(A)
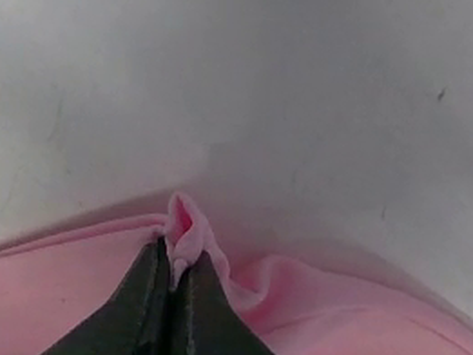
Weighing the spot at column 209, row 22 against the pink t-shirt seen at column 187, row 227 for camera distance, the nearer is the spot at column 209, row 22.
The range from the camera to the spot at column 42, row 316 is 17 cm.
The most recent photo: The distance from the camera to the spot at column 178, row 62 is 14 cm.
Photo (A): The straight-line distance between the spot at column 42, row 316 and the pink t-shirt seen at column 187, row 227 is 5 cm.
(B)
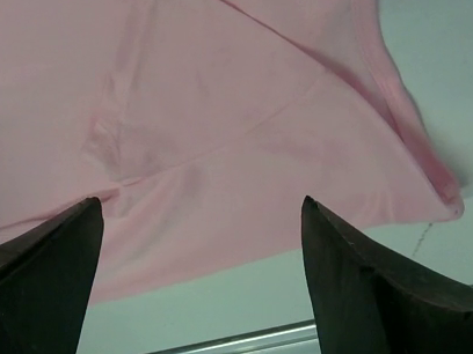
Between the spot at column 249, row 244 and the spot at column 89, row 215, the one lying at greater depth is the spot at column 249, row 244.
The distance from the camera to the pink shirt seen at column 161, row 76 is 31 cm.
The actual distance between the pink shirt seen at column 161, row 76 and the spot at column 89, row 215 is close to 20 cm.
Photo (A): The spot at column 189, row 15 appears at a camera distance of 13 cm.
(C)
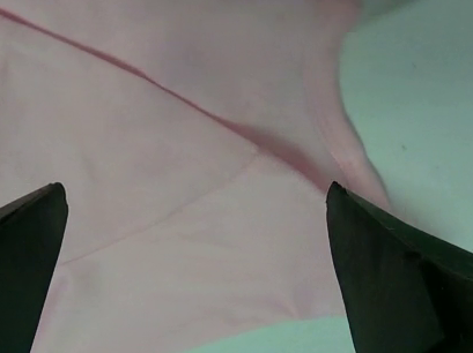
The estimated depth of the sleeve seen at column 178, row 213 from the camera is 24 cm.
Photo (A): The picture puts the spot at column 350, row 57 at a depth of 14 cm.
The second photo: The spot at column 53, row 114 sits 35 cm from the camera.
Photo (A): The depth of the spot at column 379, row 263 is 18 cm.
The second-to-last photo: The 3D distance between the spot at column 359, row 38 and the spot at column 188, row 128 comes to 13 cm.
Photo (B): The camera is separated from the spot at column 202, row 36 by 29 cm.
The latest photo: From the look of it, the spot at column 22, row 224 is 11 cm from the camera.
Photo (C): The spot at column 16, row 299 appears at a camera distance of 11 cm.
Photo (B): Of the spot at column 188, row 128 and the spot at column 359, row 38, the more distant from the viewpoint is the spot at column 188, row 128.
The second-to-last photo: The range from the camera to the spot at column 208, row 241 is 39 cm.
